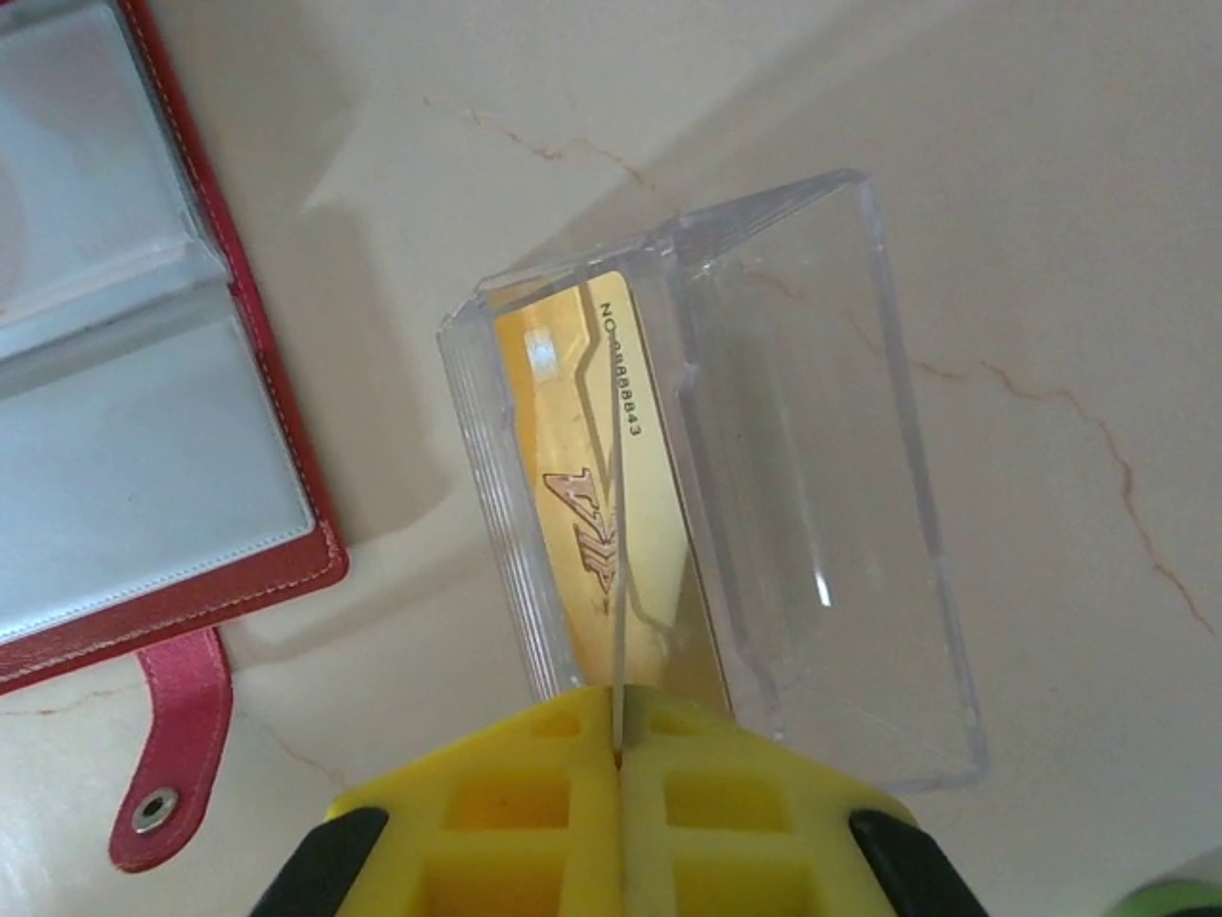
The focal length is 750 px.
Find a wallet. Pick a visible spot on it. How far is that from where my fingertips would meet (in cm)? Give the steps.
Where the fingertips would meet: pixel (618, 727), depth ~ 9.4 cm
Wallet: pixel (163, 497), depth ~ 17.3 cm
Forward = object depth - fingertip depth = 17.3 - 9.4 = 7.9 cm
Right of the fingertips ~ -10.5 cm
Down from the fingertips ~ -2.5 cm
Total distance = sqrt(forward**2 + right**2 + down**2) = sqrt(7.9**2 + (-10.5)**2 + (-2.5)**2) = 13.4 cm
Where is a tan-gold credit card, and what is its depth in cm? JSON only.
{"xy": [566, 373], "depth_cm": 14.5}
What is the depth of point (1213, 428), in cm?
17.9
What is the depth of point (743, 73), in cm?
17.2
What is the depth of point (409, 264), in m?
0.176
